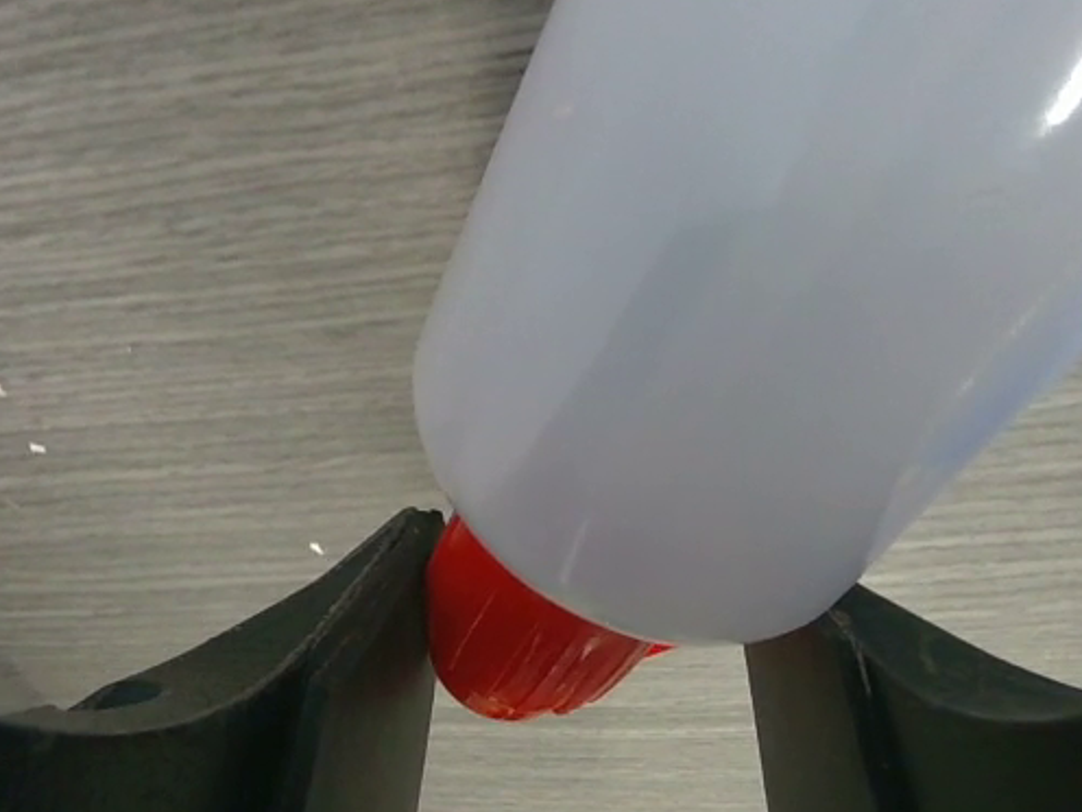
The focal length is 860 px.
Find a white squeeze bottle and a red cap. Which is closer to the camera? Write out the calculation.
White squeeze bottle: at (843, 160), depth: about 7.3 cm
Red cap: at (513, 655), depth: about 12.3 cm
Depths: 7.3 < 12.3
Closer: white squeeze bottle
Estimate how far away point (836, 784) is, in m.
0.089
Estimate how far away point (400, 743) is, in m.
0.114
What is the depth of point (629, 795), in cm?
21.8
